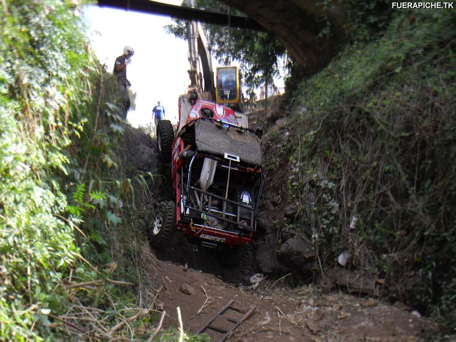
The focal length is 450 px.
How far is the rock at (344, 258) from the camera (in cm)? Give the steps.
Edge pixels: (349, 251), (339, 264)
Physical span: about 28.8 cm
Apparent span = sqrt((349 - 339)^2 + (264 - 251)^2) = 16 px
Distance from the camera = focal length * physical span / apparent span = 450 * 28.8 / 16 = 810.0 cm
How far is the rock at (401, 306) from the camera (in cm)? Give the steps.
Edge pixels: (393, 303), (410, 309)
Physical span: about 26.6 cm
Apparent span = sqrt((410 - 393)^2 + (309 - 303)^2) = 18 px
Distance from the camera = focal length * physical span / apparent span = 450 * 26.6 / 18 = 665.0 cm
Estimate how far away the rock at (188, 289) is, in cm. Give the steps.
Edge pixels: (180, 289), (194, 289)
Physical span: about 23.4 cm
Apparent span = 194 - 180 = 14 px
Distance from the camera = focal length * physical span / apparent span = 450 * 23.4 / 14 = 752.1 cm
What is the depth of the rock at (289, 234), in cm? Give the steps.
Edge pixels: (281, 232), (297, 233)
Physical span: about 32.8 cm
Apparent span = sqrt((297 - 281)^2 + (233 - 232)^2) = 16 px
Distance from the camera = focal length * physical span / apparent span = 450 * 32.8 / 16 = 922.5 cm
